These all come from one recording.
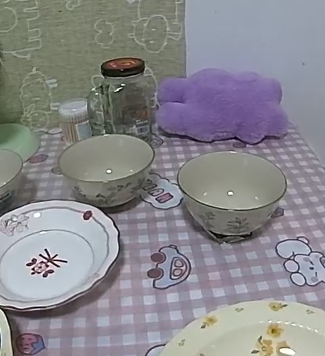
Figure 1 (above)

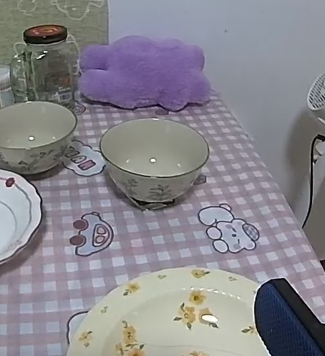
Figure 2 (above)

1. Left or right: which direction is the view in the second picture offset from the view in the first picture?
Right.
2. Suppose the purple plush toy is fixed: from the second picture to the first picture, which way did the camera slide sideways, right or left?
Left.
